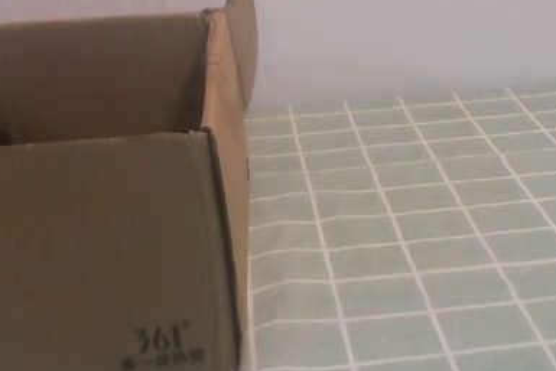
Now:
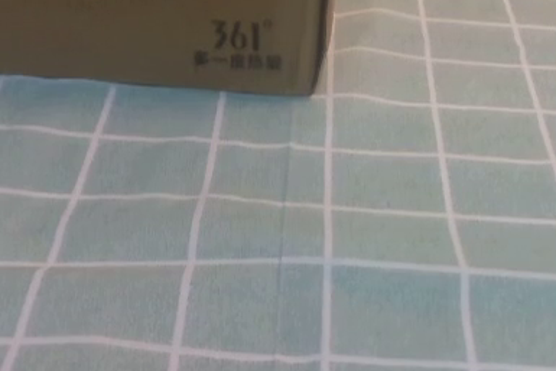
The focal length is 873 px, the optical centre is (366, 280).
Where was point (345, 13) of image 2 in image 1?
[261, 289]
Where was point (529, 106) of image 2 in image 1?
[439, 350]
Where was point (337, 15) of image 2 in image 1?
[253, 292]
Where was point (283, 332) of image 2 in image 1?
out of view
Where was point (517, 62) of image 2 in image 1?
[423, 309]
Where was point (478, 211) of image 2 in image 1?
out of view
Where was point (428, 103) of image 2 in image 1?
[346, 364]
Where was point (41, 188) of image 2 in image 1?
out of view
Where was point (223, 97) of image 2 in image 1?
out of view
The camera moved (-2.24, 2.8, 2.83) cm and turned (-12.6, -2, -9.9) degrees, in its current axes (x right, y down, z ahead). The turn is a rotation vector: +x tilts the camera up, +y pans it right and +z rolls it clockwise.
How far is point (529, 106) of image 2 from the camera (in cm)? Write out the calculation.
In image 1: (439, 350)
Lens distortion: small
Corrected for the turn = (439, 350) rotated by (12.6, 2, 9.9) degrees = (474, 172)
Parallax in y = 172 - 106 = 66 px
Pixels from centre = 172 - 280 = -108 px
Depth = (focal length × move down - pixels from centre × move ahead) / parallax = (873 × 2.8 - (-108) × 2.83) / 66 = (2444.4 - (-305.64)) / 66 = 2750.04 / 66 = 41.7 cm
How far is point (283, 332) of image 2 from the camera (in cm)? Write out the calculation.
In image 1: out of view, so can't triangulate
Estimated depth ≈ 30.0 cm
